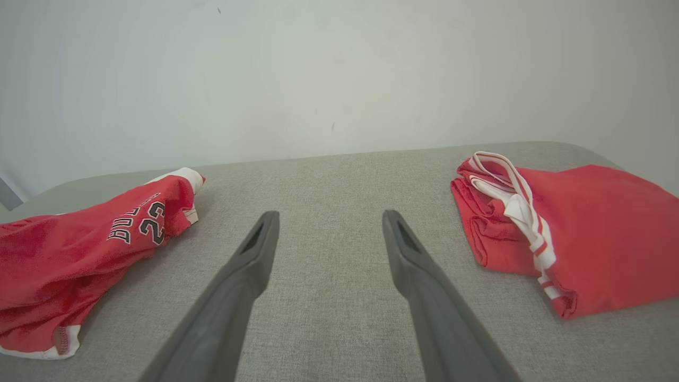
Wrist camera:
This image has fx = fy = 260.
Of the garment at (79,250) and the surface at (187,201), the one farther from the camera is the surface at (187,201).
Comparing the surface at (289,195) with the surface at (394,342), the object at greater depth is the surface at (289,195).
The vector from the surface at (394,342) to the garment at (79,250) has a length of 27 centimetres.
